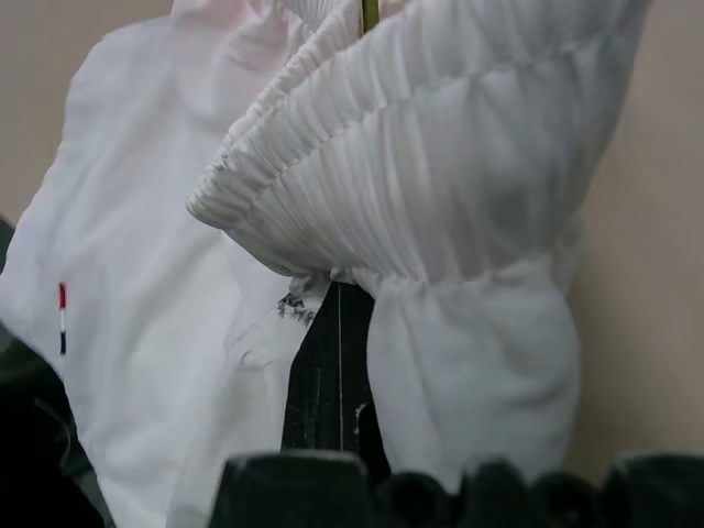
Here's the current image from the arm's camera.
[request] What distance separates the spot at (350, 339) from the camera?
[reply] 0.067m
[request] Is the spot at (578, 69) nearer the camera than the spot at (54, 331), or is it the reverse?
[reply] The spot at (578, 69)
[request] Which is more close to camera, the spot at (565, 204) or the spot at (70, 113)?
[reply] The spot at (565, 204)
[request] Give me the range from the camera to the spot at (483, 114).
[reply] 0.083m
[request] Say the depth of the spot at (199, 140).
[reply] 0.226m
[request] I'm wondering how far the spot at (350, 339) is from the spot at (565, 204).
[reply] 0.056m
